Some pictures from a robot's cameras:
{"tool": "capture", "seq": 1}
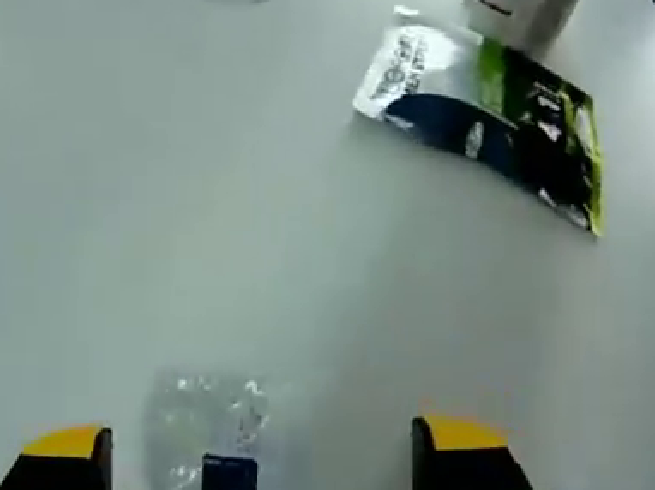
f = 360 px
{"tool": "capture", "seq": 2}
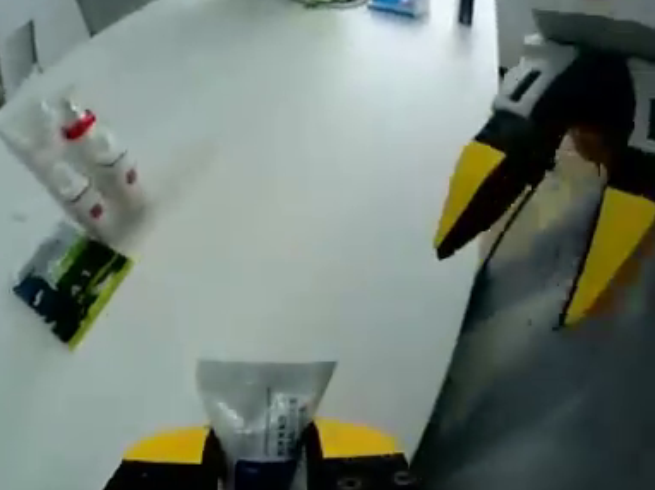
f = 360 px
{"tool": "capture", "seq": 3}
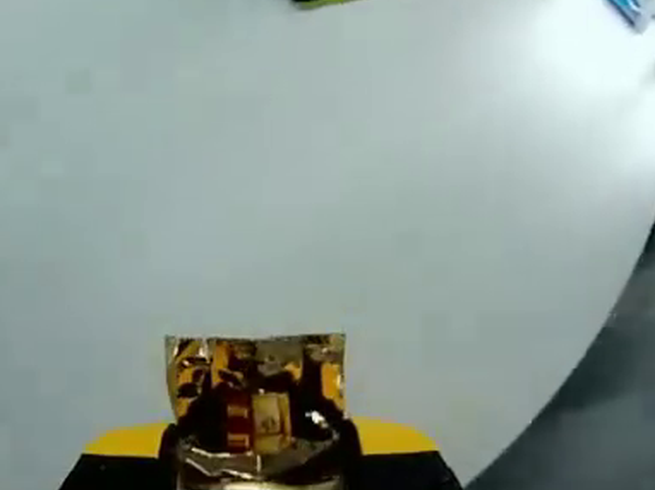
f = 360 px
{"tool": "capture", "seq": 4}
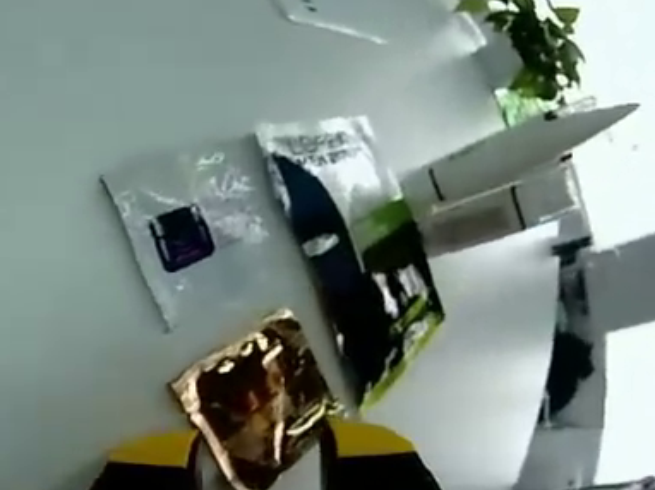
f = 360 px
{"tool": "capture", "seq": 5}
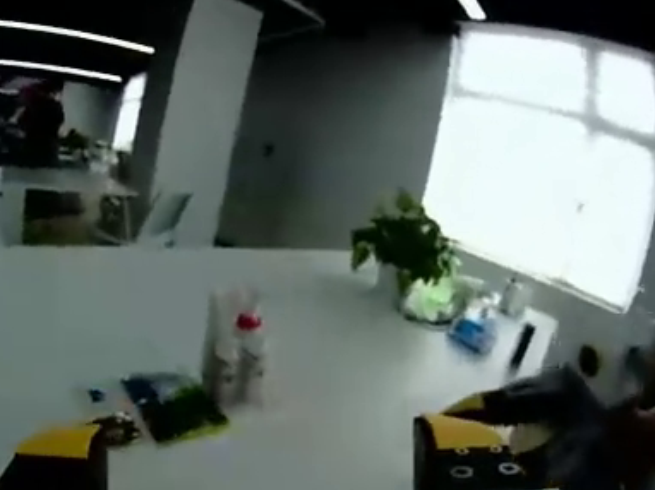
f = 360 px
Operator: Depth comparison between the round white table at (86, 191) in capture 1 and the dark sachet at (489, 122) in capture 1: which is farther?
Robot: The dark sachet is further.
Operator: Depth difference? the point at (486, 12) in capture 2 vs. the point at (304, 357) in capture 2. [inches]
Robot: I'd say 19.5 inches.
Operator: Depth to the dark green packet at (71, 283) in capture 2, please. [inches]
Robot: Estimated at 12.9 inches.
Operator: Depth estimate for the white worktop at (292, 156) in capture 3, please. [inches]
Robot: About 8.1 inches.
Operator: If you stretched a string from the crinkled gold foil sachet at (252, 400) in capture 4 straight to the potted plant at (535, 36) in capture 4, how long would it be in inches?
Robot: Around 42.0 inches, point to point.
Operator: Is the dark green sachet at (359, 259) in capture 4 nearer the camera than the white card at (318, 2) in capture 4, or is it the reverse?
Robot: The dark green sachet sits closer.
